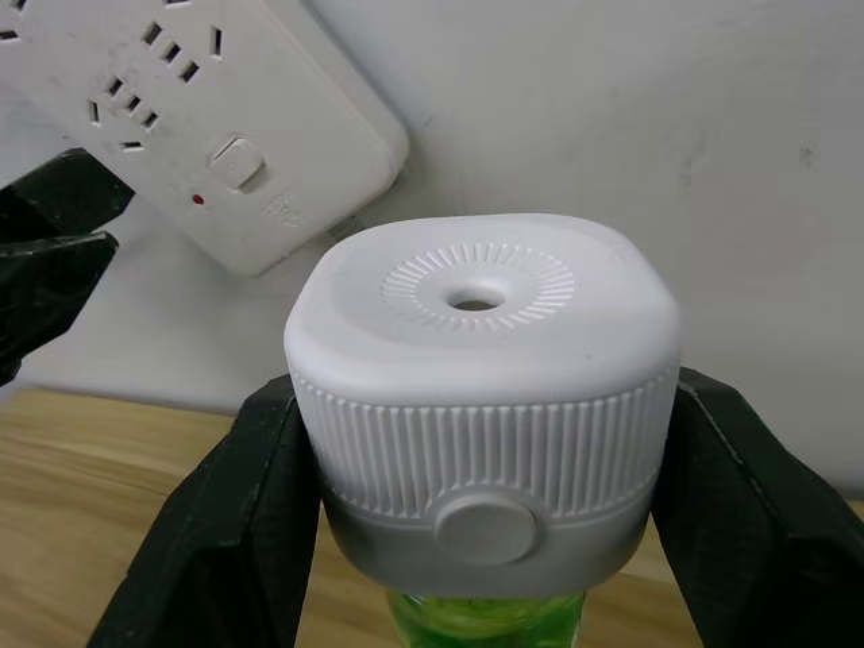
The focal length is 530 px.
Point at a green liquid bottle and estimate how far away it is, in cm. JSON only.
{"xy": [486, 618], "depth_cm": 8.2}
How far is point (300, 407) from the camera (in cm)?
7.4
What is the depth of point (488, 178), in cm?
19.0
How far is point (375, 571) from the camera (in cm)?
7.7
